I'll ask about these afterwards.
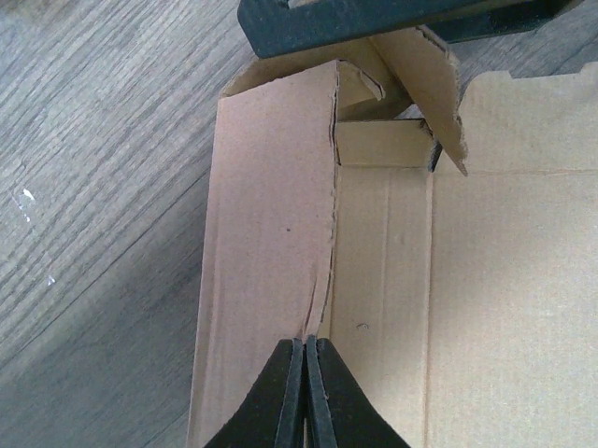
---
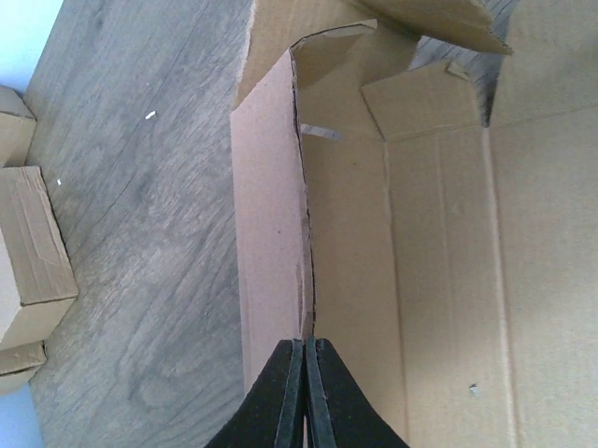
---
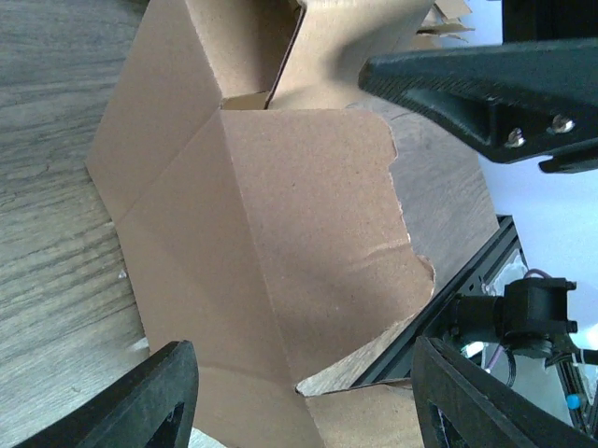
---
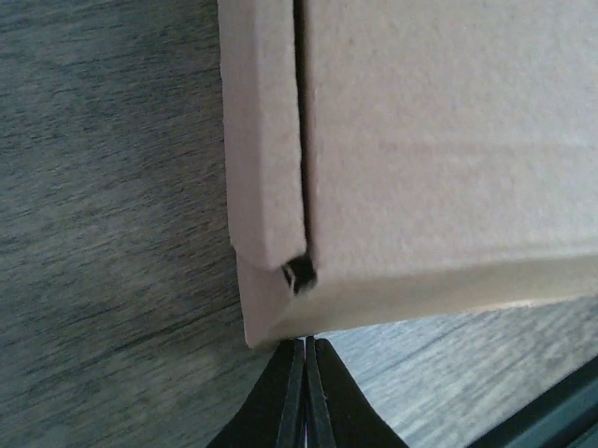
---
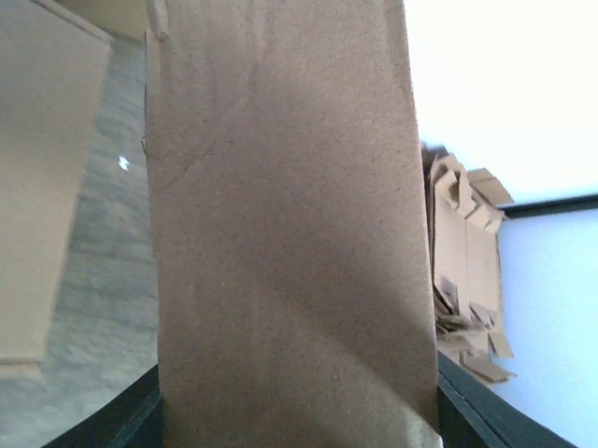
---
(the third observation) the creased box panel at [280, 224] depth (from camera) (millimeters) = 117
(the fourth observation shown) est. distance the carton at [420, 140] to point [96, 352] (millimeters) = 87
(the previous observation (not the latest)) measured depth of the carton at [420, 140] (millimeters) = 66
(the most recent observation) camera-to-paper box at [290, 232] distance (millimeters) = 73
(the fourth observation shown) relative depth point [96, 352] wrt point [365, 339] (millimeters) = -22
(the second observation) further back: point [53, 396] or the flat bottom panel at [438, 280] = point [53, 396]
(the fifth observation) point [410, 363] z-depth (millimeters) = 73
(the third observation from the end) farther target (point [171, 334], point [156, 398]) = point [171, 334]
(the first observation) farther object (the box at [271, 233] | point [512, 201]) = point [512, 201]
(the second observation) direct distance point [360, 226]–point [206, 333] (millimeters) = 162
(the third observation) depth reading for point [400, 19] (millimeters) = 137
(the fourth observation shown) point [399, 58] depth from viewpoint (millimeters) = 67
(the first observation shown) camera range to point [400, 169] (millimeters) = 190
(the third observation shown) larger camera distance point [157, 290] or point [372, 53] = point [157, 290]
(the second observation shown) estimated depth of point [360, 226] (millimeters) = 174
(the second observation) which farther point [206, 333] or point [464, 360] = point [206, 333]
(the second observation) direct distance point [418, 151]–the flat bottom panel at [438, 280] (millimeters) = 64
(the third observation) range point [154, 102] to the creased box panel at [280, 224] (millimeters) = 80
